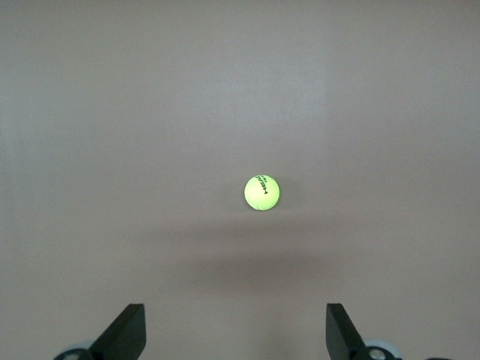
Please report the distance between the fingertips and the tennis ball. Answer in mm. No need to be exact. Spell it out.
three hundred ninety-nine millimetres
